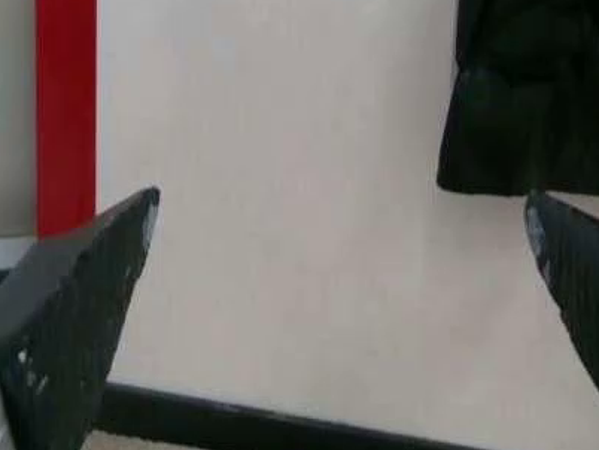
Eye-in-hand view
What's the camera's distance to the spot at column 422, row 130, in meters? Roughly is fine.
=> 0.54 meters
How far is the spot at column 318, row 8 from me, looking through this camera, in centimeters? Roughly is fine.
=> 53 centimeters
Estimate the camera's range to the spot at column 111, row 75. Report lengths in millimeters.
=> 569 millimeters
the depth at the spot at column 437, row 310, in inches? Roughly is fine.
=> 23 inches
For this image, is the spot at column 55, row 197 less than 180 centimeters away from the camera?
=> yes
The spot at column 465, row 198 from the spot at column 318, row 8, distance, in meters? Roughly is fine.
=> 0.23 meters
